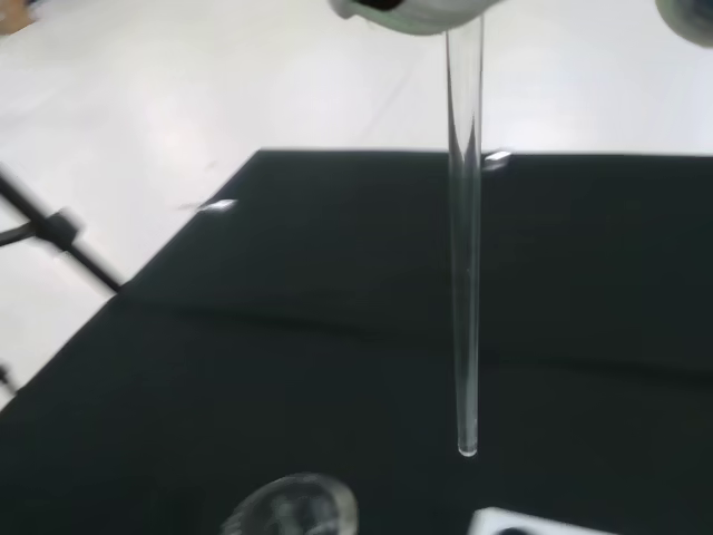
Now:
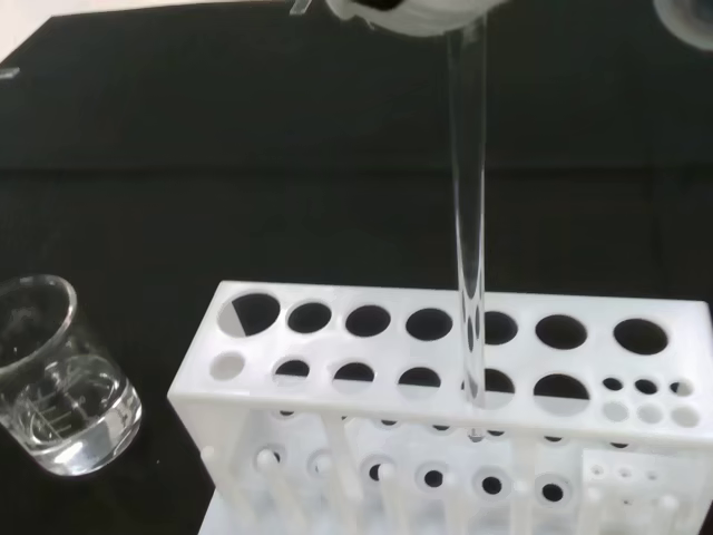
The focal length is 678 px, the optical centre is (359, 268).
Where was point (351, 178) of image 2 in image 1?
[573, 364]
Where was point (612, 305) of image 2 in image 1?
out of view
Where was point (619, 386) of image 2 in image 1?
out of view
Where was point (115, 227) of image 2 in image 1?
[340, 388]
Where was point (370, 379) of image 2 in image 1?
out of view
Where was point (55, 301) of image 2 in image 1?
[333, 499]
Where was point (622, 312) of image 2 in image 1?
out of view
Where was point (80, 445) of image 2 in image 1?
out of view
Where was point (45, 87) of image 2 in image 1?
[260, 227]
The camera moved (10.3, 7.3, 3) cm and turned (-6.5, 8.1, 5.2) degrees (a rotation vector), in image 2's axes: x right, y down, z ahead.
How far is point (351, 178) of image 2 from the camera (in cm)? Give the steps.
Match in image 1: (573, 364)
Lens distortion: small
Corrected for the turn = (573, 364) rotated by (6.5, -8.1, -5.2) degrees = (474, 270)
Shift in x = 474 − 351 = 123 px
Pixels from centre = 474 − 359 = 115 px
Depth = (focal length × move right − pixels from centre × move ahead) ÷ shift = (678 × 10.3 − 115 × 3) ÷ 123 = (6983.4 − 345) ÷ 123 = 6638.4 ÷ 123 = 54.0 cm
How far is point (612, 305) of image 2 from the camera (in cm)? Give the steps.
Match in image 1: out of view, so can't triangulate
Depth ≈ 29.4 cm
